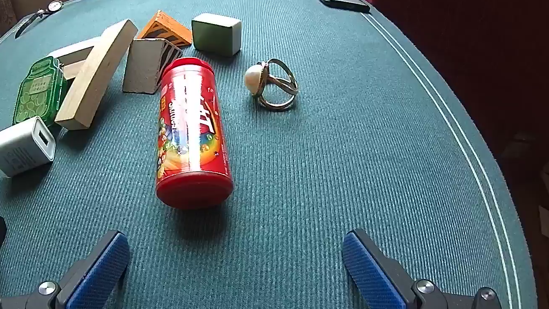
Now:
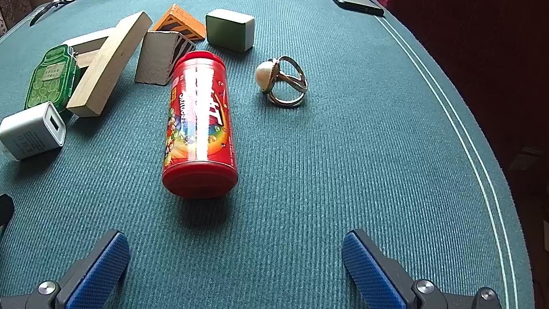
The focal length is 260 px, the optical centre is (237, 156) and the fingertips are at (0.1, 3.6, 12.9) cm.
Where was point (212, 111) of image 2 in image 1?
[202, 119]
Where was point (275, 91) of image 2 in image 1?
[265, 94]
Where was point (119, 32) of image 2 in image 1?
[105, 41]
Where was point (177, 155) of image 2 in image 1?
[170, 166]
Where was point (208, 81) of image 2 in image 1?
[197, 88]
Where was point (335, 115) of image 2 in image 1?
[327, 115]
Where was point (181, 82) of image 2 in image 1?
[170, 90]
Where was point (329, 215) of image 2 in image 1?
[327, 217]
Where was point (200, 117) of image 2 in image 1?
[191, 125]
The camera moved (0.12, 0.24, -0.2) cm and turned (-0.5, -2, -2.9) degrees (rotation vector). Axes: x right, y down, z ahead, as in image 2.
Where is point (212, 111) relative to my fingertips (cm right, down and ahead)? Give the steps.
Same point in image 1: (202, 119)
Lens distortion: small
Without the rotation = (202, 119) rotated by (0.5, 2, 2.9) degrees = (213, 115)
Shift in y = 115 − 111 = 4 px, too small to triangulate
Depth by eye ≈ 12.7 cm
Right of the camera = (x − centre x) × depth ÷ focal length = (212 − 237) × 12.7 ÷ 260 = -1.2 cm
Down from the camera = (y − centre y) × depth ÷ focal length = (111 − 156) × 12.7 ÷ 260 = -2.2 cm
Offset = (right, down, depth) − fingertips = (-1.2, -2.2, 12.7) − (0.1, 3.6, 12.9) = (-1.3, -5.8, -0.2) cm
If I closed now, would that point be between the fingertips? no
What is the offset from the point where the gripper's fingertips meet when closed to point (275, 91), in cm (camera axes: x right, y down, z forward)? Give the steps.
Same point in image 1: (265, 94)
Lens distortion: small
Without the rotation = (265, 94) rotated by (0.5, 2, 2.9) degrees = (277, 93)
Shift in x = 277 − 275 = 2 px, too small to triangulate
Depth by eye ≈ 17.9 cm
Right of the camera ≈ 2.7 cm
Down from the camera ≈ -4.6 cm
Offset = (right, down, depth) − fingertips = (2.7, -4.6, 17.9) − (0.1, 3.6, 12.9) = (2.6, -8.2, 5.0) cm
If I closed now, would that point be between the fingertips? no
